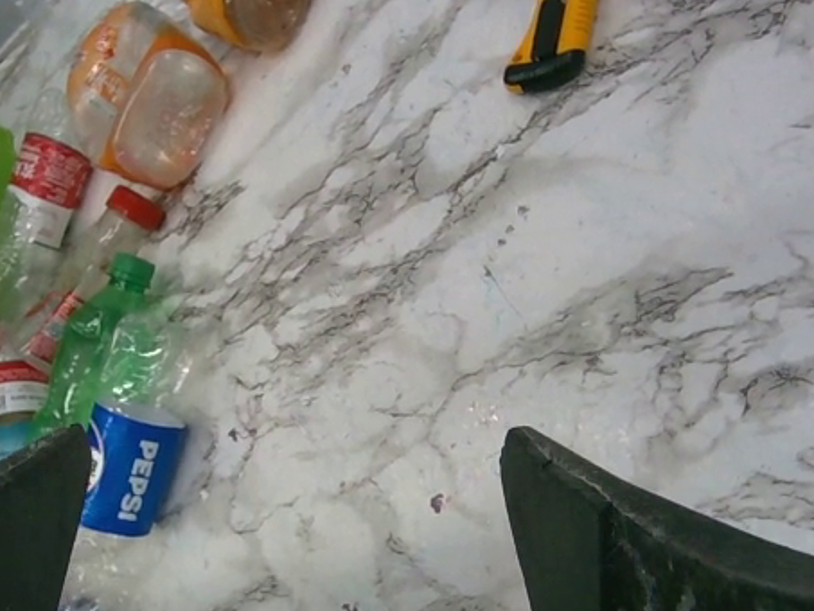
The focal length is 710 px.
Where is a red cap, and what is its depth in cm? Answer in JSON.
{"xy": [124, 202], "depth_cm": 51.3}
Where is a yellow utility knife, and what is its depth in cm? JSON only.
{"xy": [548, 61], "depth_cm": 34.4}
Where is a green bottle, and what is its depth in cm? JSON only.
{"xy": [76, 369], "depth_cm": 48.2}
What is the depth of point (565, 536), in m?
0.111
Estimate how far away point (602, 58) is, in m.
0.344
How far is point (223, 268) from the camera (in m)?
0.488
